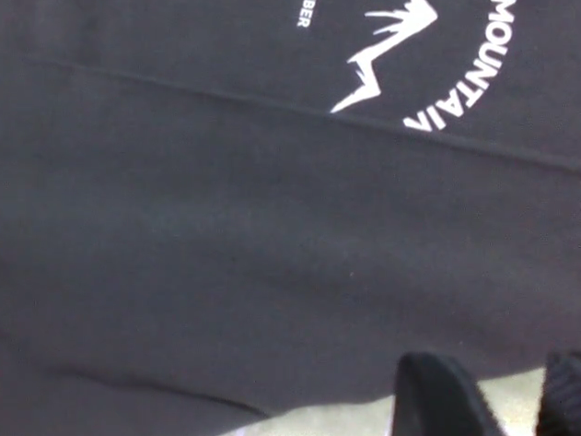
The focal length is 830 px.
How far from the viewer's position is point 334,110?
31.2 cm

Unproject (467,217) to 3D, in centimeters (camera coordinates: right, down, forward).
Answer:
(6.3, 0.0, 31.0)

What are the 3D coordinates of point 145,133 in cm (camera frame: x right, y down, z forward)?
(-5.4, -3.2, 30.9)

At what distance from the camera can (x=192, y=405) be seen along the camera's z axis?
29.7cm

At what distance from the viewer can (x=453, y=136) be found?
1.024 feet

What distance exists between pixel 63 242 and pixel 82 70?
0.217 ft

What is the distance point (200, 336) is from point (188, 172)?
60 millimetres

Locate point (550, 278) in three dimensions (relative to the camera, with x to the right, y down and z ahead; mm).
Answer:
(91, 21, 309)

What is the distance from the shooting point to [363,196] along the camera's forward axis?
0.309m

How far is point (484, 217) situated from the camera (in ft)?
1.019

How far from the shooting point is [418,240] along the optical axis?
12.15 inches

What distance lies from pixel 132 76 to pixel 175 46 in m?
0.020

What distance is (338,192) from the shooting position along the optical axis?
0.309 m

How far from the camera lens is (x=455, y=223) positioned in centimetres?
31.0

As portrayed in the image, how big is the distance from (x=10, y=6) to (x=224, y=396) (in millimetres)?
169

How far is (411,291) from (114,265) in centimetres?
10.8

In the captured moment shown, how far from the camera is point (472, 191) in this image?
0.311 metres

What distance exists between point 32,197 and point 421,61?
15.3 cm
